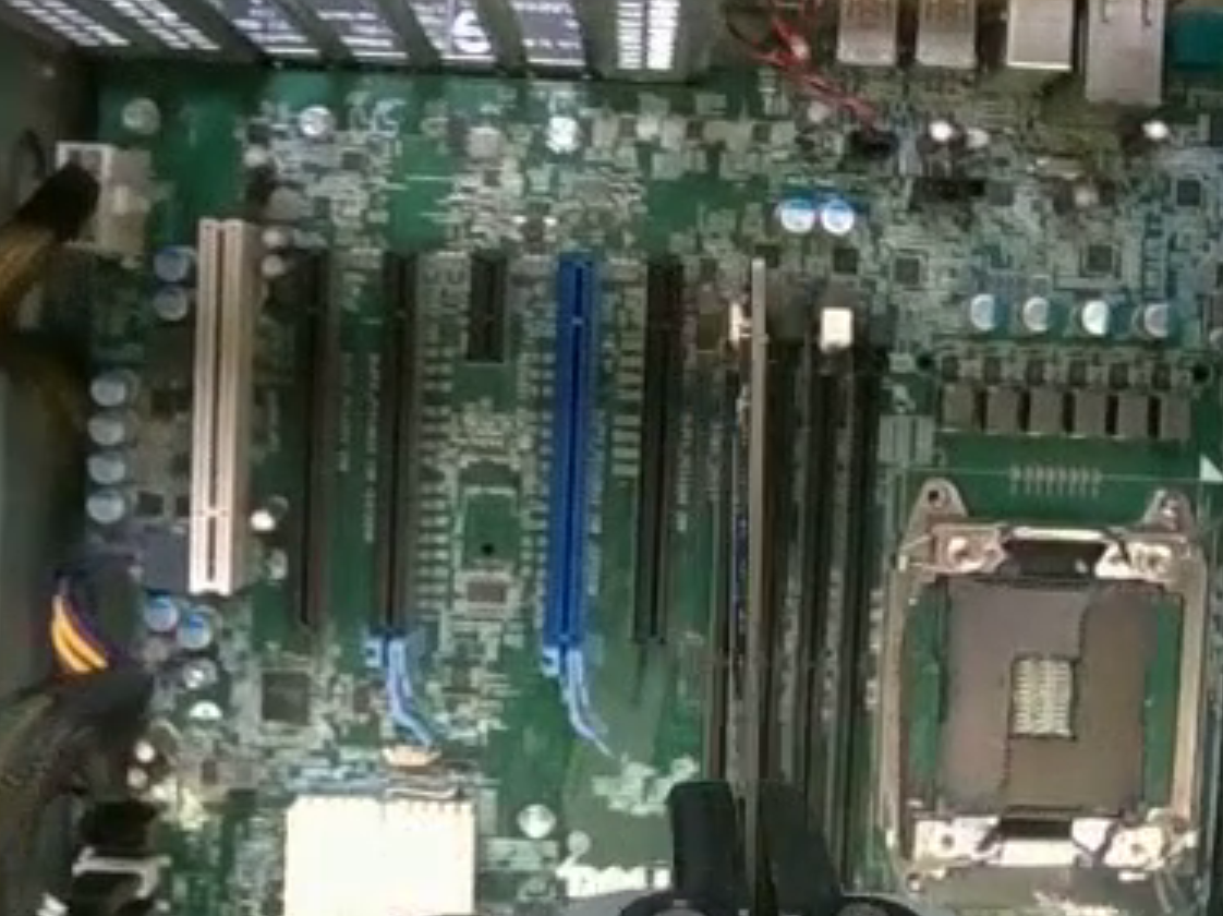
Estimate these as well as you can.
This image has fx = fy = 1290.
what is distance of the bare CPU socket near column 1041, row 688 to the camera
Approximately 31.0 cm.
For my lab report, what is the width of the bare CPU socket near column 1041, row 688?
Approximately 7.8 cm.
